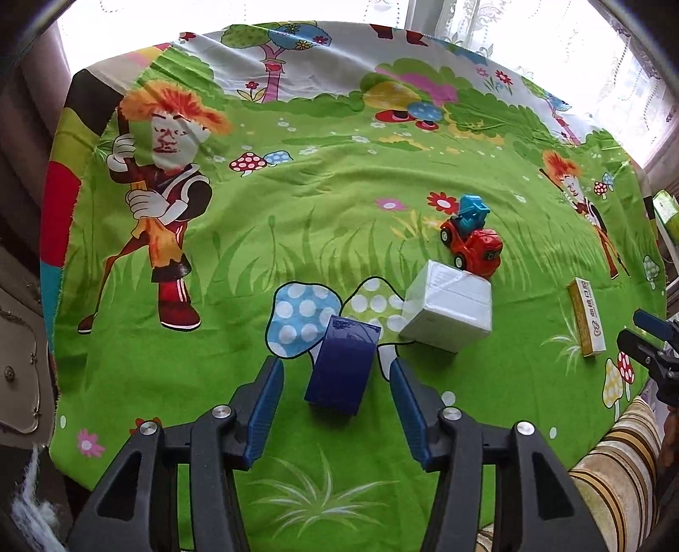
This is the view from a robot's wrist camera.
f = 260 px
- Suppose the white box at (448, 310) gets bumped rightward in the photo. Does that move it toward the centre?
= no
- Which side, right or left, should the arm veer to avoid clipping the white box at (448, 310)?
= left
